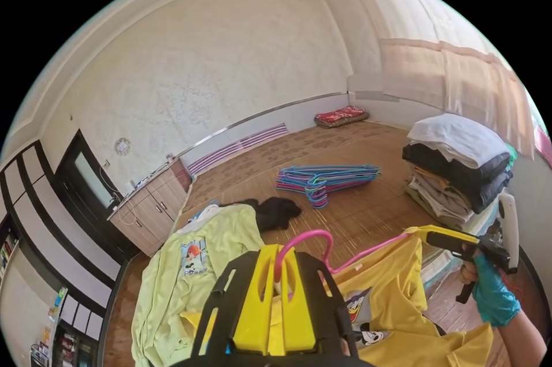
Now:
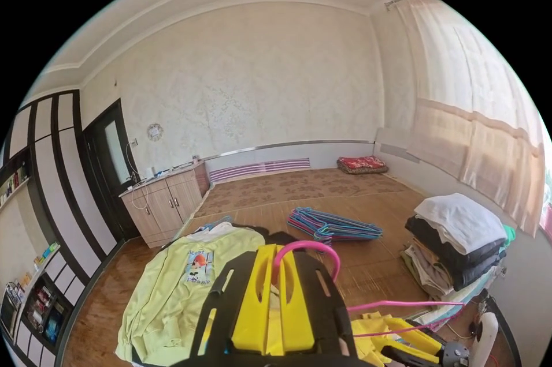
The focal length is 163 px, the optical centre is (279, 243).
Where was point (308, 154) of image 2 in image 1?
[282, 119]
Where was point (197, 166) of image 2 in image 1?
[173, 164]
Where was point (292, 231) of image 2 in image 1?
[282, 194]
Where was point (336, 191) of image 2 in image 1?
[320, 146]
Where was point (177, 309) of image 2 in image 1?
[179, 306]
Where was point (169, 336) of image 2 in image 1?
[175, 337]
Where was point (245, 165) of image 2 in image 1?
[221, 149]
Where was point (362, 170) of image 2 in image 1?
[342, 121]
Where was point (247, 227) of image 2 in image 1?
[234, 204]
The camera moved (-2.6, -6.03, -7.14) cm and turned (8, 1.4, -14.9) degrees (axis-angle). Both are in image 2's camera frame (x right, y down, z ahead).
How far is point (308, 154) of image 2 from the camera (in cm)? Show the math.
Same point in image 1: (282, 119)
Lens distortion: too large to triangulate
Estimated depth ≈ 204.2 cm
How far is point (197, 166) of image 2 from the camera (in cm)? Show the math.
Same point in image 1: (173, 164)
Lens distortion: too large to triangulate
Estimated depth ≈ 169.1 cm
